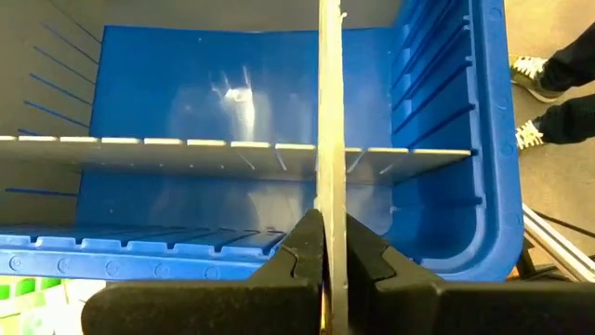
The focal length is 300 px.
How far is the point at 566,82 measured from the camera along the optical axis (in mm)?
1088

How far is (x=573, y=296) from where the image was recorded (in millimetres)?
35

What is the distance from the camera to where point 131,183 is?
0.963ft

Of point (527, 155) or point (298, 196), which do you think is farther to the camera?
point (527, 155)

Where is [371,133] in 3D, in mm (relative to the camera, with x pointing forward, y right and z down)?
(302, 72, -36)

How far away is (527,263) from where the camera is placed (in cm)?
32.9

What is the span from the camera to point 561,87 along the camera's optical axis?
1122 mm

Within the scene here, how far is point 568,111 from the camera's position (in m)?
0.939

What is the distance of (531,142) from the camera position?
1.059 meters

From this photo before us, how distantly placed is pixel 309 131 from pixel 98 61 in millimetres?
249

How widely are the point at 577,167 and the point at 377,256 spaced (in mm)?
1441

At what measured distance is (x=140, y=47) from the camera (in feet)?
1.090

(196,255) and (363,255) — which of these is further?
(196,255)

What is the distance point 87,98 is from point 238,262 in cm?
28.0

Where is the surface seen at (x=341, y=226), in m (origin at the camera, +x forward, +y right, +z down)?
(0.070, 0.010, 0.013)

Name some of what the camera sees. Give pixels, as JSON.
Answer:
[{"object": "panel", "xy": [329, 121]}, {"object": "crossing divider", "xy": [232, 144]}]

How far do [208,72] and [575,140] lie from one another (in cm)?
119.3

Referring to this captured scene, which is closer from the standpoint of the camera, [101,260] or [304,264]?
[304,264]
